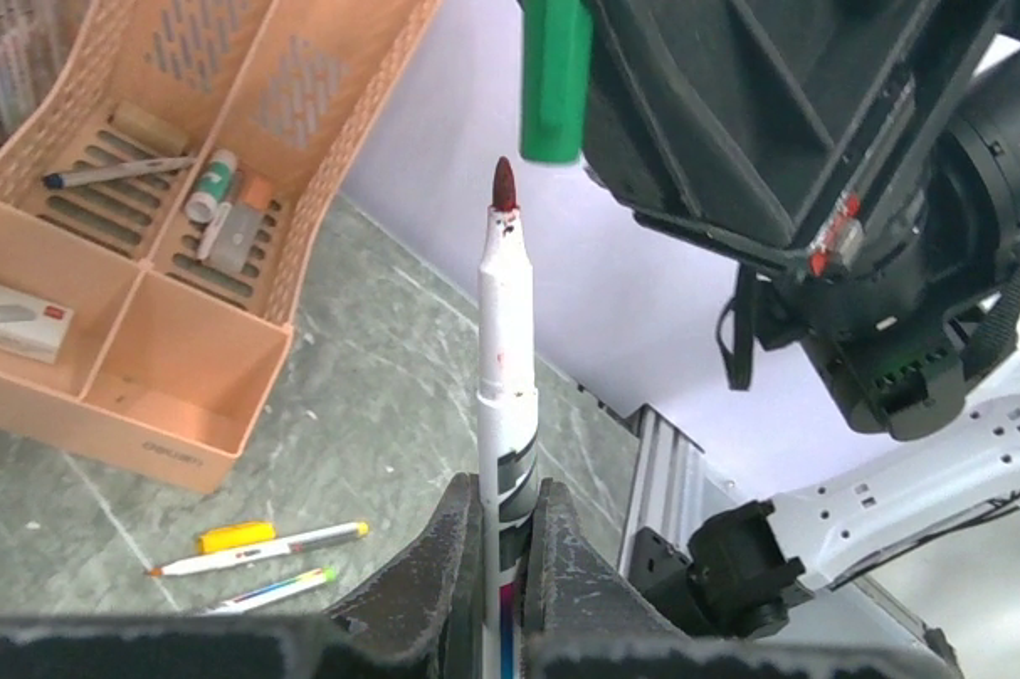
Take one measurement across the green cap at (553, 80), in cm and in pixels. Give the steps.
Physical size ≈ 1.1 cm
Edges: (523, 80), (589, 82)
Apparent size = √((589 − 523)² + (82 − 80)²) = 66 px
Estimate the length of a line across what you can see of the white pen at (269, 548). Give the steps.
Physical size ≈ 13.3 cm
Edges: (148, 574), (369, 528)
Apparent size = √((369 − 148)² + (574 − 528)²) = 226 px
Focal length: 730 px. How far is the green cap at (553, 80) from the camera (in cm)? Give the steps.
Depth = focal length × physical size ÷ apparent size = 730 × 1.1 ÷ 66 = 12.2 cm
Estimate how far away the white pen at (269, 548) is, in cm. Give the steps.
Depth = focal length × physical size ÷ apparent size = 730 × 13.3 ÷ 226 = 43.0 cm
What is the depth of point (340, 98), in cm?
57.2
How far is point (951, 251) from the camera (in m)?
0.260
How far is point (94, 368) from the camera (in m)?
0.370
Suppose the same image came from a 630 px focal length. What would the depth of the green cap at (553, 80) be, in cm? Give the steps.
Depth = focal length × physical size ÷ apparent size = 630 × 1.1 ÷ 66 = 10.5 cm
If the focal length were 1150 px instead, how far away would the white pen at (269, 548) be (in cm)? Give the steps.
Depth = focal length × physical size ÷ apparent size = 1150 × 13.3 ÷ 226 = 67.7 cm
